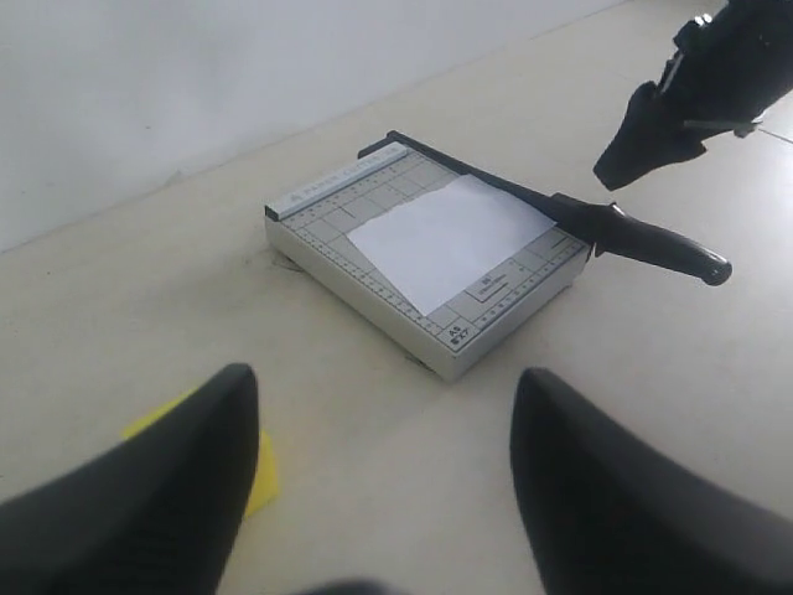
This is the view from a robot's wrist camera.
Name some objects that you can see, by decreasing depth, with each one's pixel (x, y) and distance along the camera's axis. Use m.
paper cutter: [311, 223], 0.523 m
white paper sheet: [433, 247], 0.503 m

